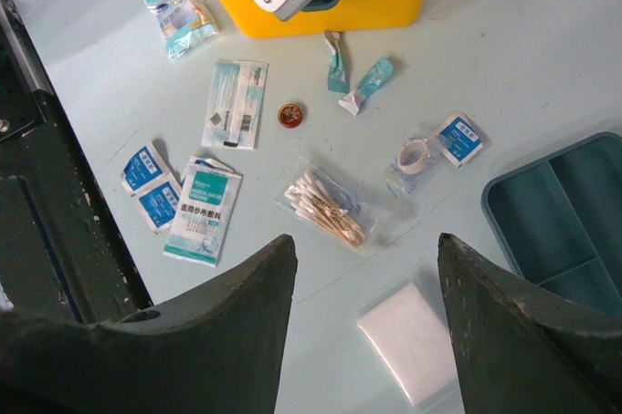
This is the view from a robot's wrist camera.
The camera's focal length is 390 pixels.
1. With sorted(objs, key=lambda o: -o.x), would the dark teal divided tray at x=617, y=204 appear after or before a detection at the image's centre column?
before
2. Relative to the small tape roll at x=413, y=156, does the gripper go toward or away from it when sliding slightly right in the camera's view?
toward
